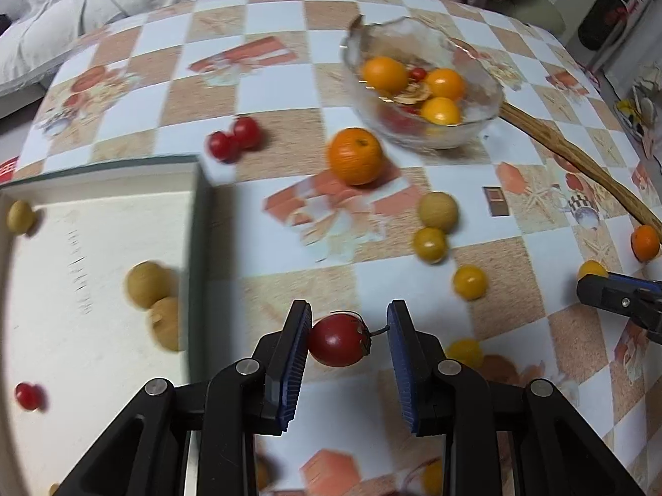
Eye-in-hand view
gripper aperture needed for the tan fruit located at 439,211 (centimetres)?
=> 2.7 centimetres
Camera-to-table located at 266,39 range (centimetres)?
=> 25.9 centimetres
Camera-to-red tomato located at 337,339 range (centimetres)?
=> 10.4 centimetres
